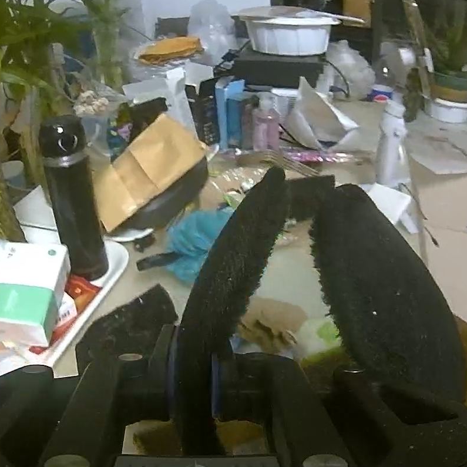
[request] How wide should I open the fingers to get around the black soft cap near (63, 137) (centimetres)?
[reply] 5.9 cm.
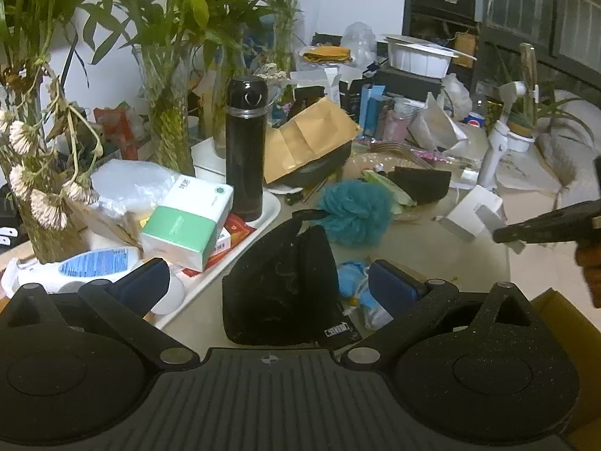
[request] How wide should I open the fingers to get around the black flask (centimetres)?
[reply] 6.0 cm.
